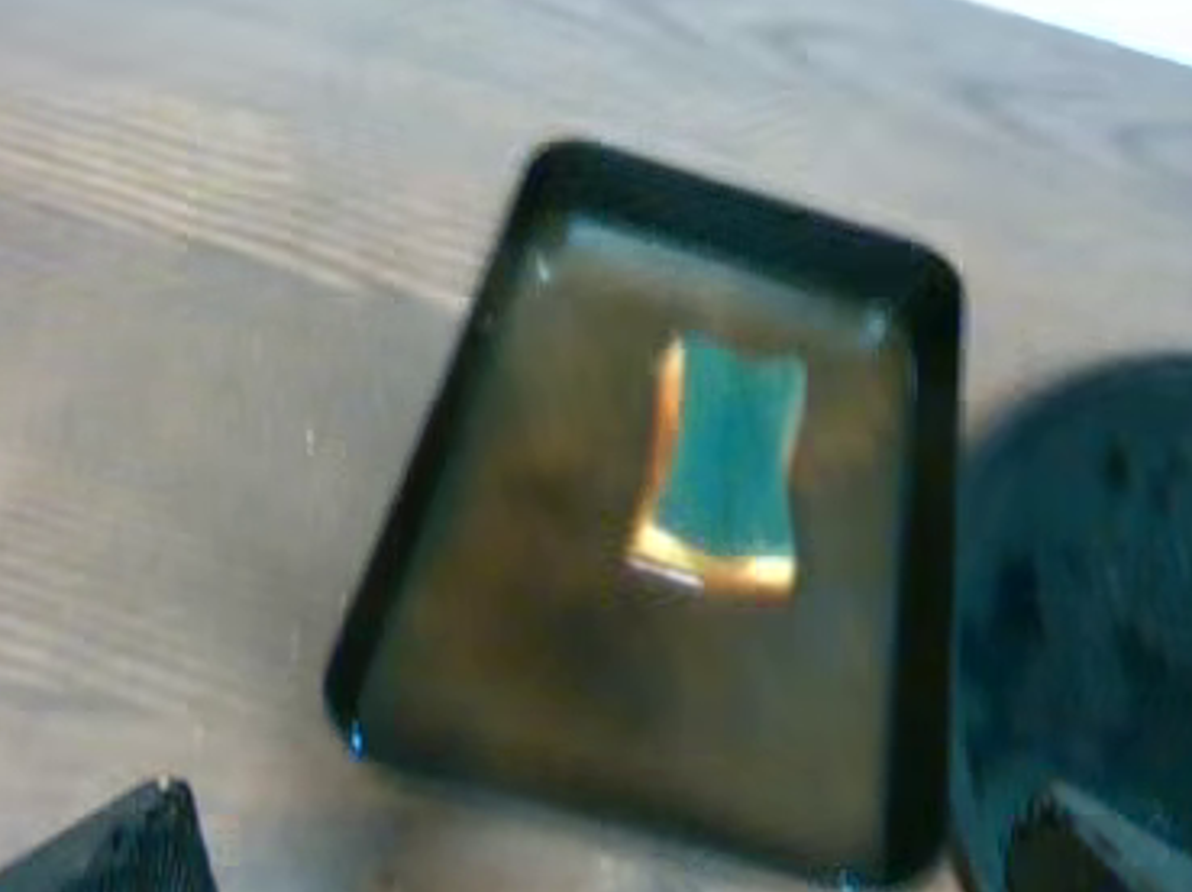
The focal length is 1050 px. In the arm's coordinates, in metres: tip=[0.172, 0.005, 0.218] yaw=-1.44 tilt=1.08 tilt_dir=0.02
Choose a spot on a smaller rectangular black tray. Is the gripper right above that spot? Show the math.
Smaller rectangular black tray: at (508, 628)
Going straight down, the gripper lands: below the picture
Offset right in the picture: about 0.013 m
Offset up in the picture: about 0.130 m
Picture right, in the arm's axes = (cos(yaw), sin(yaw)) = (cos(-1.44), sin(-1.44)) = (0.130, -0.991)
Picture up, in the arm's axes = (-sin(yaw), cos(yaw)) = (0.991, 0.130)
Move = offset right * picture right + offset up * picture up = 0.013 * (0.130, -0.991) + 0.130 * (0.991, 0.130) = (0.131, 0.004) m
New position = tip + move = (0.172, 0.005) + (0.131, 0.004) = (0.303, 0.009) m
Length of the move = sqrt(0.131^2 + 0.004^2) = 0.131 m
Lined up (within 0.02 m)? 0.131 >= 0.02, so no
